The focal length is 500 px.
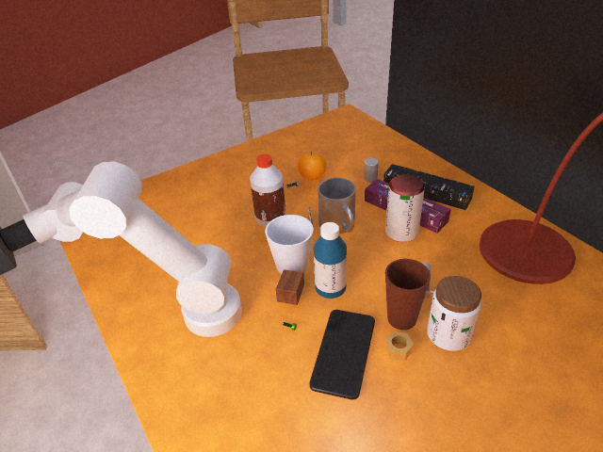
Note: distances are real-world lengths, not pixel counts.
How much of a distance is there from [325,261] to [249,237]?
9.62 inches

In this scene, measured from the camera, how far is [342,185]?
3.379ft

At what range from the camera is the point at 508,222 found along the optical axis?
1.00 m

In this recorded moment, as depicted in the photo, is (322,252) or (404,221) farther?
(404,221)

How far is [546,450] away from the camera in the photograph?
2.208ft

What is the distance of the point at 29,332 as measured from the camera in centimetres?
155.3

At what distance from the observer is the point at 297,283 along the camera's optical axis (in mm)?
878

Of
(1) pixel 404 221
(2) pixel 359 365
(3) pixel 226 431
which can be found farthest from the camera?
(1) pixel 404 221

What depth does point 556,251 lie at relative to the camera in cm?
93.1

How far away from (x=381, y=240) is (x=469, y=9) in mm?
604

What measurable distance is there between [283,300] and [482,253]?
0.39 m

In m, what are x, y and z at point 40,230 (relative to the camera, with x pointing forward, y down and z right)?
(0.891, 0.007, -0.462)

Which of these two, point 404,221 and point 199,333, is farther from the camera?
point 404,221

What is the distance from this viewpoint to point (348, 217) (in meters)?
1.00

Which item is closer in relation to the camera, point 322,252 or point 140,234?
point 140,234

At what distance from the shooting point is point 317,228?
1041 millimetres

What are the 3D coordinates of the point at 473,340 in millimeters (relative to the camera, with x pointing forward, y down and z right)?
(812, 185, 277)

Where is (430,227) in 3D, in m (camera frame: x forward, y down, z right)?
(1.015, 0.003, 0.259)

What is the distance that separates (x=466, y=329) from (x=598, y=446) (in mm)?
221

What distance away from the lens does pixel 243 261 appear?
0.98m

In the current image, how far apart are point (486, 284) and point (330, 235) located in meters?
0.31

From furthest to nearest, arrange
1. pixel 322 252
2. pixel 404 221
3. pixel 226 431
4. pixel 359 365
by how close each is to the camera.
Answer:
pixel 404 221 > pixel 322 252 > pixel 359 365 > pixel 226 431

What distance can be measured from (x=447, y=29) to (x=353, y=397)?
0.94 metres
